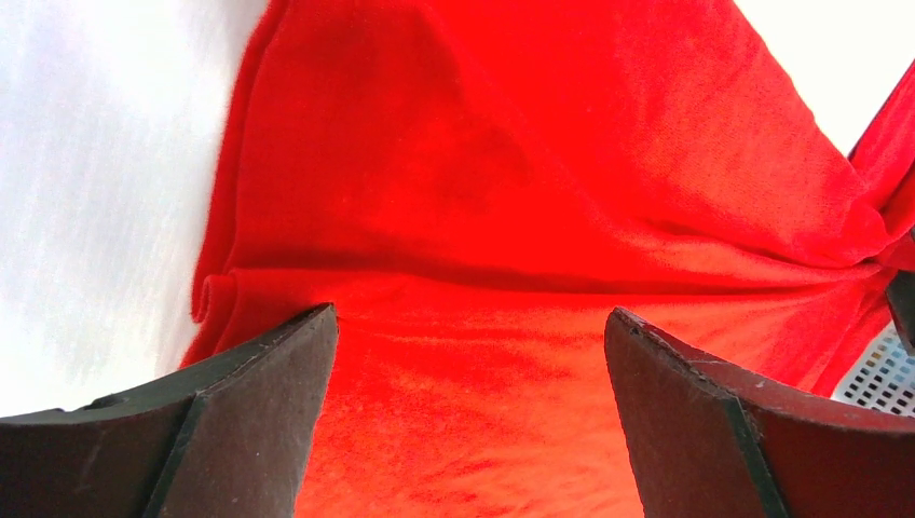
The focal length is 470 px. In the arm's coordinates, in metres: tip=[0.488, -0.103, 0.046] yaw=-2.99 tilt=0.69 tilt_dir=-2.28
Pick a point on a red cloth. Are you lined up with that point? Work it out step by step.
Red cloth: pixel (509, 166)
Where the gripper would land if it went straight down: (431, 289)
Offset right in the picture: about 0.031 m
Offset up in the picture: about 0.041 m
Picture right, in the arm's axes = (cos(yaw), sin(yaw)) = (cos(-2.99), sin(-2.99)) = (-0.989, -0.151)
Picture up, in the arm's axes = (-sin(yaw), cos(yaw)) = (0.151, -0.989)
Move = offset right * picture right + offset up * picture up = 0.031 * (-0.989, -0.151) + 0.041 * (0.151, -0.989) = (-0.024, -0.045) m
Goal = tip + move = (0.488, -0.103) + (-0.024, -0.045) = (0.464, -0.148) m
Distance to move = sqrt((-0.024)^2 + (-0.045)^2) = 0.051 m
Lined up (within 0.02 m)? 0.051 >= 0.02, so no
